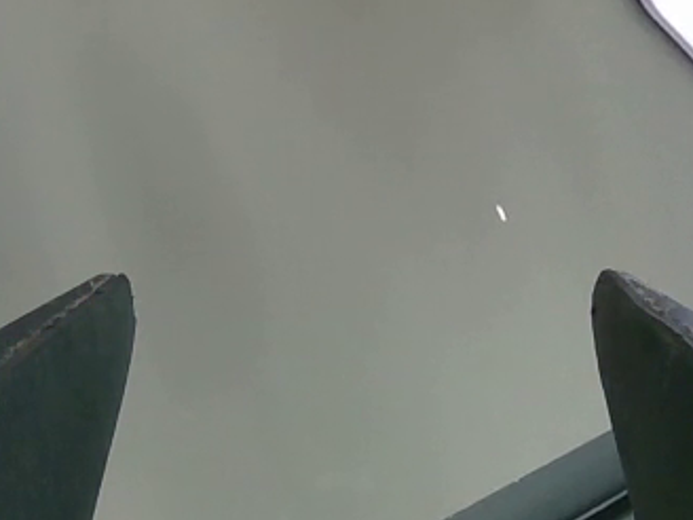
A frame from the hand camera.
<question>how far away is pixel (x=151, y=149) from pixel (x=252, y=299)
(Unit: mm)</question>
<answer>72</answer>
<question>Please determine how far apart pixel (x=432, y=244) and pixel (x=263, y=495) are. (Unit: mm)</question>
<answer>129</answer>
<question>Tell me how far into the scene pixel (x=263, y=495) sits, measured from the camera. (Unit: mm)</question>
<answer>336</answer>
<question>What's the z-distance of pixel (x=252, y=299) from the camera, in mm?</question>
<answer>338</answer>
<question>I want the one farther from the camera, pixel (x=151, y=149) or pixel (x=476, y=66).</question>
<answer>pixel (x=476, y=66)</answer>
